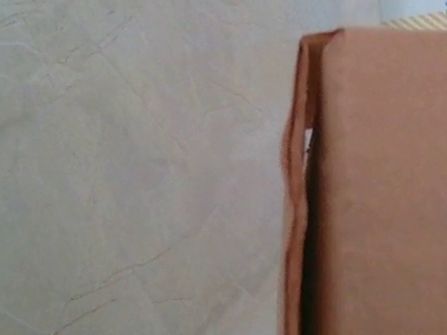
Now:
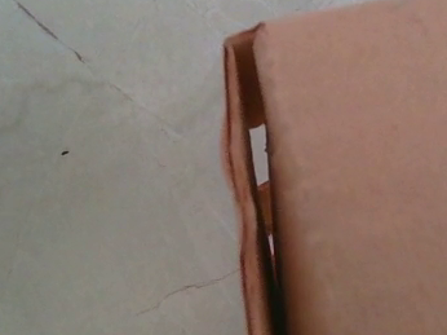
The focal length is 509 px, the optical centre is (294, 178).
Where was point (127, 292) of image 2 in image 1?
out of view
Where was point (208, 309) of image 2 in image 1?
out of view
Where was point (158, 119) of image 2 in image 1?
out of view
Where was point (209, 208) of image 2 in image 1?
out of view
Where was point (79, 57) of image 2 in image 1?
out of view
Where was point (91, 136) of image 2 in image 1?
out of view
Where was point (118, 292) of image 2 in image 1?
out of view
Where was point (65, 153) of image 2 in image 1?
out of view
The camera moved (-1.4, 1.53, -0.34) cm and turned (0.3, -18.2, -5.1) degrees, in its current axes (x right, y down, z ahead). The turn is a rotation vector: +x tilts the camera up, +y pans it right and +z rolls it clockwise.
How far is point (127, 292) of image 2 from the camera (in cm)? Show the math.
Match in image 1: out of view, so can't triangulate
Depth: about 12.7 cm
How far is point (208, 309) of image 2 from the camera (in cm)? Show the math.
Match in image 1: out of view, so can't triangulate
Depth: about 14.7 cm
